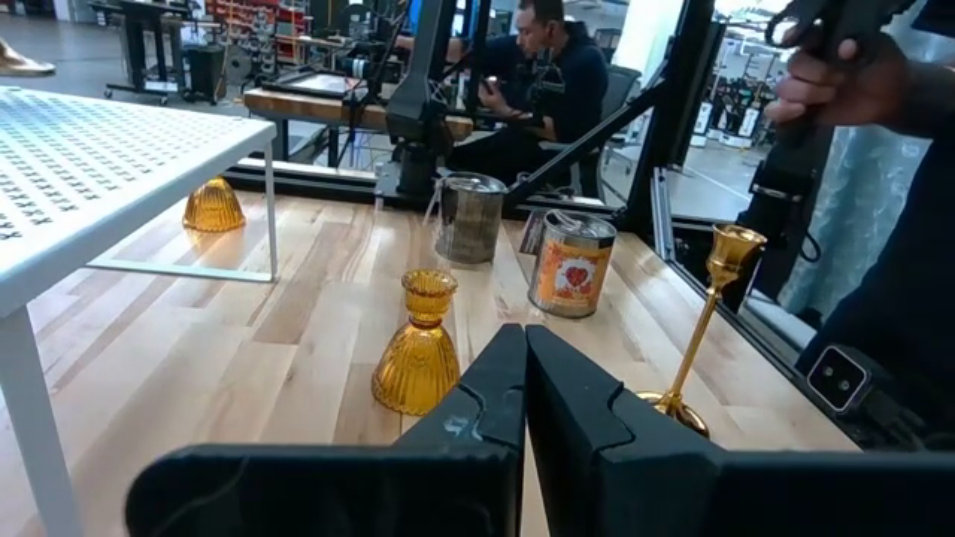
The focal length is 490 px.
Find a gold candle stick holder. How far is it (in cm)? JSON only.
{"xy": [737, 240], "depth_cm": 30.1}
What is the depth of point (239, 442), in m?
0.301
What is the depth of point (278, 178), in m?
0.745
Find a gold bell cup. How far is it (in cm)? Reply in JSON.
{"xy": [214, 215], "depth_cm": 57.8}
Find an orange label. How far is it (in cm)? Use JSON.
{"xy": [572, 266], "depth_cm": 48.8}
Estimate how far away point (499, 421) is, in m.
0.065
